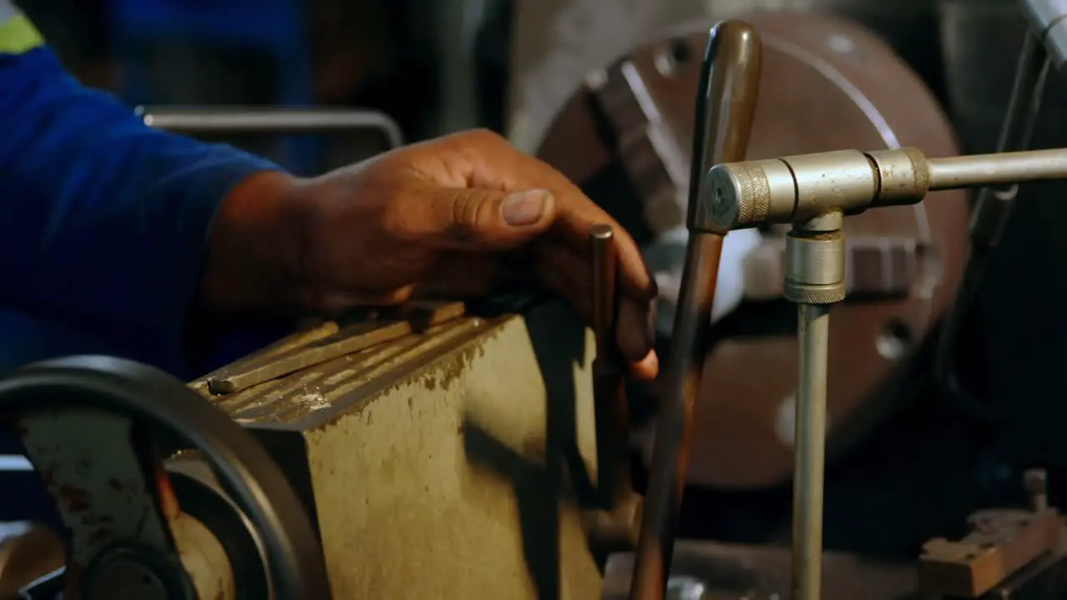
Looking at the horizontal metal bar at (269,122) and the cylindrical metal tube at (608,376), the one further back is the horizontal metal bar.
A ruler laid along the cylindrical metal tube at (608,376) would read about 13.2 cm.
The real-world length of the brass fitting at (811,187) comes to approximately 8.5 cm.
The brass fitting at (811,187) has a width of 2.3 cm.
